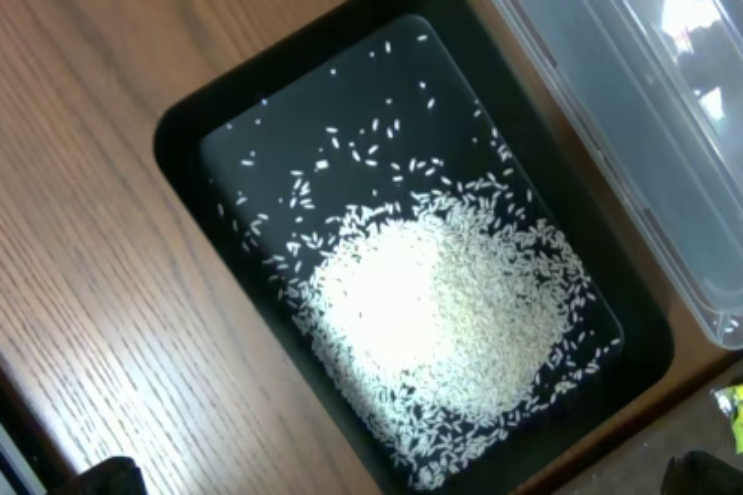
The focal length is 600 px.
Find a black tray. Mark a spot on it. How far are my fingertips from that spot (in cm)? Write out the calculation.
Where the fingertips would meet: pixel (396, 486), depth ≈ 9.5 cm
Black tray: pixel (411, 6), depth ≈ 35.0 cm
Forward = object depth − fingertip depth = 35.0 − 9.5 = 25.5 cm
Right of the fingertips ≈ 0.6 cm
Down from the fingertips ≈ -19.3 cm
Total distance = √(forward² + right² + down²) = √(25.5² + 0.6² + (-19.3)²) = 32.0 cm
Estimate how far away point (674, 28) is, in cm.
37.6
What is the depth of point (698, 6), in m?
0.378
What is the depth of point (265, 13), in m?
0.341
